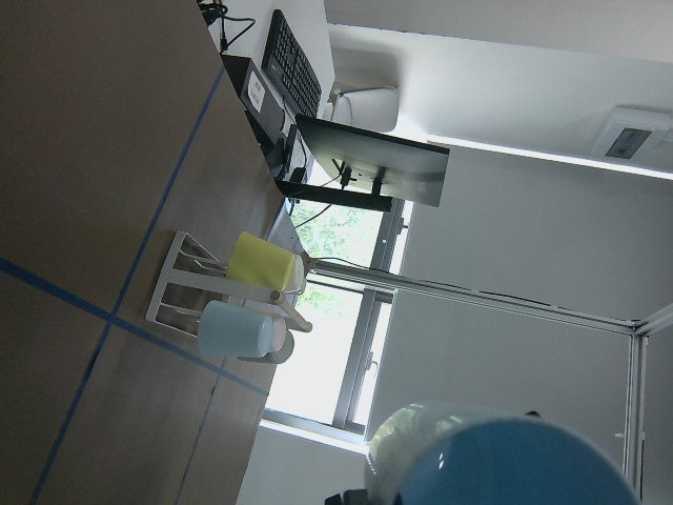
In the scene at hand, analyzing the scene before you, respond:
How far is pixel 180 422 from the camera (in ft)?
2.72

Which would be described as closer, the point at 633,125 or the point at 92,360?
the point at 92,360

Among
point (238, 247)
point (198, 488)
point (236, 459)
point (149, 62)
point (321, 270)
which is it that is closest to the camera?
point (149, 62)

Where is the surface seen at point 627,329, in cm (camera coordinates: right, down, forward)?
(75.4, 19.4, 126.7)

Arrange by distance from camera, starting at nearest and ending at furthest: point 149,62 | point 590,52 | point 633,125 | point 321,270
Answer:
point 149,62
point 321,270
point 590,52
point 633,125

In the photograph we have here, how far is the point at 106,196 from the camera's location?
0.54m

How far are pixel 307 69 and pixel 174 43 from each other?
31.88 inches

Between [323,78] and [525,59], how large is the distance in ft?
3.54

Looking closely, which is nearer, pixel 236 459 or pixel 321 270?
pixel 236 459

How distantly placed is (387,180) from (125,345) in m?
0.77

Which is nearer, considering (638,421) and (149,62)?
(149,62)

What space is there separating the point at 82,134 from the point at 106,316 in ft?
0.71

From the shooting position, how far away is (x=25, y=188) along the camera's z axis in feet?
1.41

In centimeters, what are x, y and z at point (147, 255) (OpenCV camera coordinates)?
(-24.6, 0.0, 63.6)

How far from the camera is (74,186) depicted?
0.49 meters

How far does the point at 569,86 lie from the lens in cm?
223.2

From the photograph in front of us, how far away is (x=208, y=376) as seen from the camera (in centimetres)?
90.5

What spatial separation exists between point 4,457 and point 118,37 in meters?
0.43

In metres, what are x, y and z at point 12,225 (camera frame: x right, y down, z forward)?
(-0.282, -0.026, 0.424)

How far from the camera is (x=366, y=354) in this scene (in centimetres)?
269.2

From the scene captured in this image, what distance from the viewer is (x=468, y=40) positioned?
2.11 meters

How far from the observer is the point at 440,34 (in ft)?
6.99

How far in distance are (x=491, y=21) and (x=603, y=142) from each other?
2.791 ft
